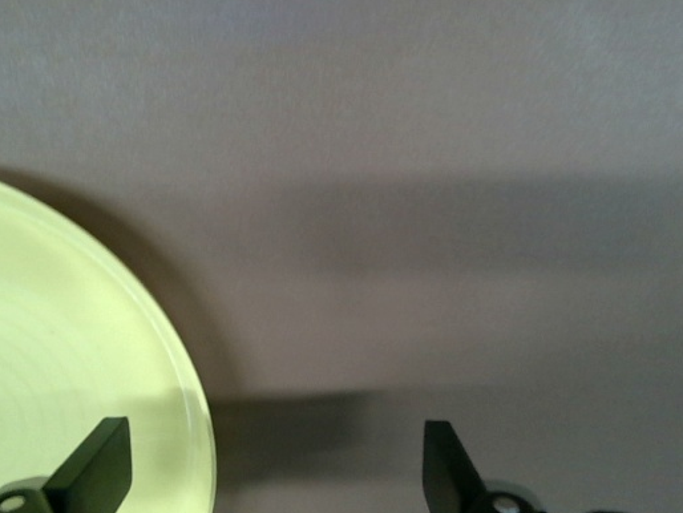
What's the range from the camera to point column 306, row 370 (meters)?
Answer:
About 0.17 meters from the camera.
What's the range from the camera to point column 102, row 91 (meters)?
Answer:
About 0.15 meters from the camera.
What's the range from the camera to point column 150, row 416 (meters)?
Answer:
About 0.17 meters from the camera.
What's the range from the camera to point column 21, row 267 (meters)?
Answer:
About 0.15 meters from the camera.
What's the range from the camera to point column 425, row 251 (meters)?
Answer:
About 0.17 meters from the camera.
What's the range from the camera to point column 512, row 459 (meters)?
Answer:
About 0.18 meters from the camera.
